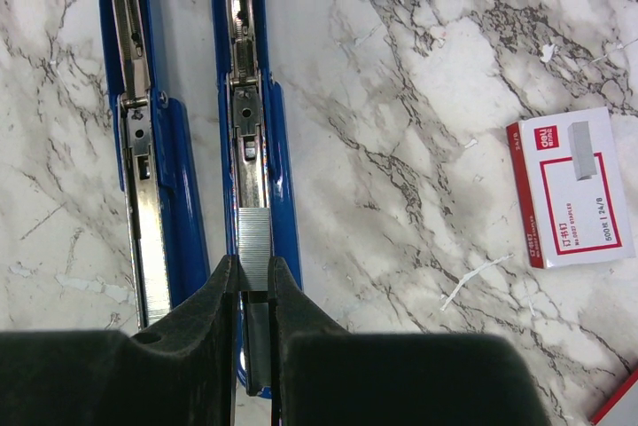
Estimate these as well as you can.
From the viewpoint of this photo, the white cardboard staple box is 171 millimeters away.
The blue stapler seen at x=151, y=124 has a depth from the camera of 169 millimeters.
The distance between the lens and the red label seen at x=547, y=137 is 172 millimeters.
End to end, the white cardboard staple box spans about 67 millimeters.
